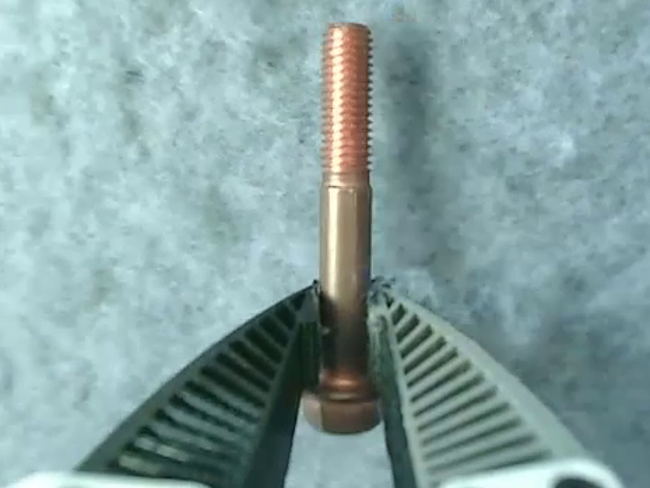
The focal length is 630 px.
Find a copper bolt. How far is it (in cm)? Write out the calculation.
Location: (344, 217)
Edges: (341, 24), (341, 432)
Size in the image = 432 - 24 = 408 px
Real size ≈ 7.6 cm
Depth = focal length · real size / size in the image = 630 · 7.6 / 408 = 11.7 cm
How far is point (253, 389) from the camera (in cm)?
9.3
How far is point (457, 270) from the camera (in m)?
0.131
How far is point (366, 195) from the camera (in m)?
0.121
